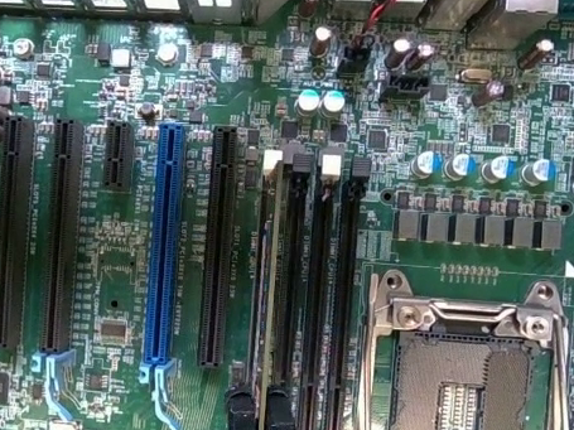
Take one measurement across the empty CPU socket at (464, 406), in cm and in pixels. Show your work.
Actual span ≈ 4.8 cm
Endpoints: (396, 400), (524, 413)
Apparent span = √((524 − 396)² + (413 − 400)²) = 129 px
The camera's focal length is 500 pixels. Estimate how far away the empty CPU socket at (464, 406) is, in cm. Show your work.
Distance = focal length × actual span / apparent span = 500 × 4.8 / 129 = 18.6 cm
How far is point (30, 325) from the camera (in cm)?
20.0
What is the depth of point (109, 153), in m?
0.190
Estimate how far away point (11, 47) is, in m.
0.200
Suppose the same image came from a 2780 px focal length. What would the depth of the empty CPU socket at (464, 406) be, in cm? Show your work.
Distance = focal length × actual span / apparent span = 2780 × 4.8 / 129 = 103.4 cm
